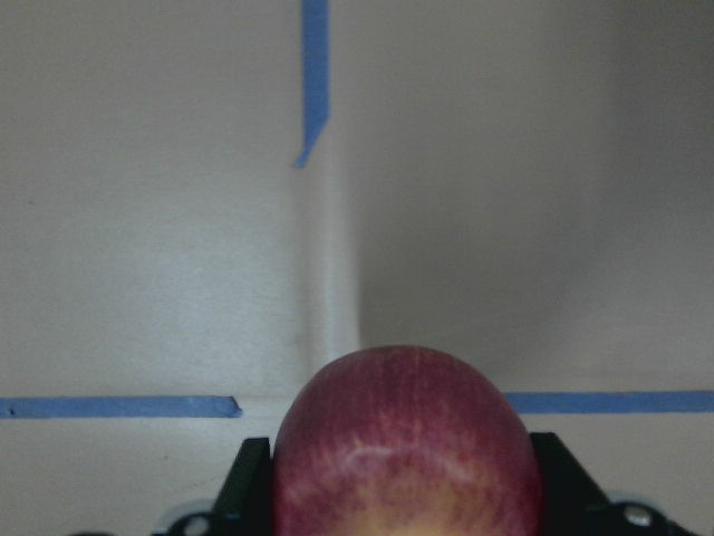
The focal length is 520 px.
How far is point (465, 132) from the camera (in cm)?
19.4
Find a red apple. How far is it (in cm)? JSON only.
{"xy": [397, 441], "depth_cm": 13.1}
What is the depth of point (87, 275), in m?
0.211
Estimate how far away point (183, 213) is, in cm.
20.4
